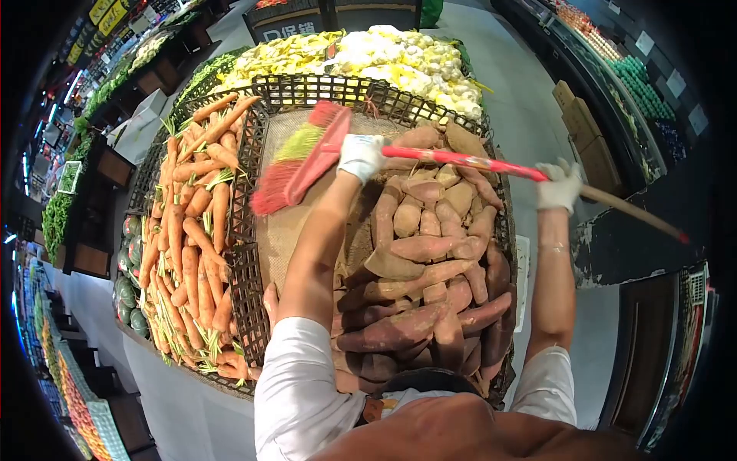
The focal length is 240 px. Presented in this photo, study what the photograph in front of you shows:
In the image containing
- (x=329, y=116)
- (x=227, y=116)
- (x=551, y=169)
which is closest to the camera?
(x=551, y=169)

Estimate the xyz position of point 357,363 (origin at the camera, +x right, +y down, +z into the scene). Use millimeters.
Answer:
(-13, 246, 409)

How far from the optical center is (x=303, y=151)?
489 millimetres

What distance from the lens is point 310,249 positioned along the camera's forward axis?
1.063 feet

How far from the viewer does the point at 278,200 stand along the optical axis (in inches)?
18.15

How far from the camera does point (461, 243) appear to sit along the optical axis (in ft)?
1.453

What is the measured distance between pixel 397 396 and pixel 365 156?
40.9cm

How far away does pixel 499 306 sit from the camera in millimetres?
392

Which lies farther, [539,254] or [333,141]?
[333,141]

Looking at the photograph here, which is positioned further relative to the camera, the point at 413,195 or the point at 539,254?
the point at 413,195

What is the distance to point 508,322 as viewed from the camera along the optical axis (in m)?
0.410

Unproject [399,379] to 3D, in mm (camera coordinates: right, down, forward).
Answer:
(50, 201, 285)

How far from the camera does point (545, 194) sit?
0.985 feet

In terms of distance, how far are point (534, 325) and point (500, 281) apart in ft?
0.625

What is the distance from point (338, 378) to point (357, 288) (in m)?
0.197

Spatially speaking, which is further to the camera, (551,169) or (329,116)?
(329,116)

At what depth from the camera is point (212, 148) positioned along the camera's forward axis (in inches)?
17.19

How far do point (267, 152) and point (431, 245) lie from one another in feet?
1.549

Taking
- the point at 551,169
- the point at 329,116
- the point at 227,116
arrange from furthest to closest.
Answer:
the point at 329,116 > the point at 227,116 > the point at 551,169

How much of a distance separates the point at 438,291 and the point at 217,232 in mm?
441

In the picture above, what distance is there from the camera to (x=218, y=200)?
0.423 m

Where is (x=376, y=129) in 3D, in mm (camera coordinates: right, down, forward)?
(33, -306, 615)

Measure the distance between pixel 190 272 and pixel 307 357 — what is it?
36.6 cm
